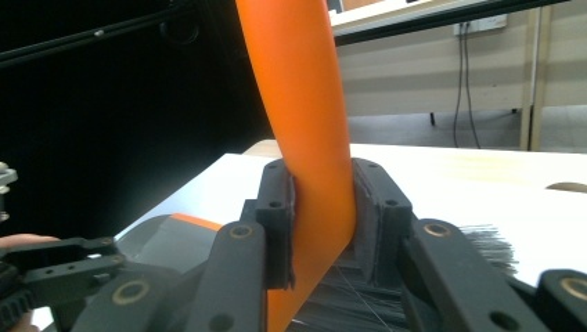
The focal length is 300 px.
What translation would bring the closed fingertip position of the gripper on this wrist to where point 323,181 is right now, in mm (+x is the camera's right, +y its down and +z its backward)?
(0, -2, 23)

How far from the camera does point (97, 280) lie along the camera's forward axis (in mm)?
170

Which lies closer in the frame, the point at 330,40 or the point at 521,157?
the point at 330,40

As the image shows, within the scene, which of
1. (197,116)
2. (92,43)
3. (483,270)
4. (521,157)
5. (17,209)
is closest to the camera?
(483,270)

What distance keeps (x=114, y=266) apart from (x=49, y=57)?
1244 mm

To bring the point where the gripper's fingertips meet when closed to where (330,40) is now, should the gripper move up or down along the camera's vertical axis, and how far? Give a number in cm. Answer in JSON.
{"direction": "up", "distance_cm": 4.1}

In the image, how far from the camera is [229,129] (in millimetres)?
1624

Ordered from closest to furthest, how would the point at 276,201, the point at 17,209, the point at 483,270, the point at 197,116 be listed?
the point at 483,270 < the point at 276,201 < the point at 17,209 < the point at 197,116

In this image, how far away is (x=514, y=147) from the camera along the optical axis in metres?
1.355

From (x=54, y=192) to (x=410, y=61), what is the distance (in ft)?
4.976

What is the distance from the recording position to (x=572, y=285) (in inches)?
2.12

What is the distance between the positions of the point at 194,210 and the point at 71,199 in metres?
0.930

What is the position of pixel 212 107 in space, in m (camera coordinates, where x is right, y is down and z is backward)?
(-0.413, -0.298, -1.545)

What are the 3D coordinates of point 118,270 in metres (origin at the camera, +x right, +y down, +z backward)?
(-0.102, 0.062, -0.175)

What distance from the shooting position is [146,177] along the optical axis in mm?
1324

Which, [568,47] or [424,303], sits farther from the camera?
[568,47]

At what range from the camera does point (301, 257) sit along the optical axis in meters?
0.095

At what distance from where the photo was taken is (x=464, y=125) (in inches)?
64.35

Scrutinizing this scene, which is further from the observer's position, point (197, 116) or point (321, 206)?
point (197, 116)

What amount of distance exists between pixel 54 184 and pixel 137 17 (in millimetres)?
748

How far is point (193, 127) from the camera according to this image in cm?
147.7

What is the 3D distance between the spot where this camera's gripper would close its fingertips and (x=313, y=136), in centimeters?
3.2

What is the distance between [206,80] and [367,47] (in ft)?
2.626

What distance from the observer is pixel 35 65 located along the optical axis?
40.55 inches

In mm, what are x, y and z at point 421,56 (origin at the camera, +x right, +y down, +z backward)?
(558, -474, -1298)

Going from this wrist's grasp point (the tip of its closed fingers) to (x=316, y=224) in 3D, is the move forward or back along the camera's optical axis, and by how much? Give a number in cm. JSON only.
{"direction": "back", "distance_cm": 2.0}

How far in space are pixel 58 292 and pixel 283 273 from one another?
0.160 meters
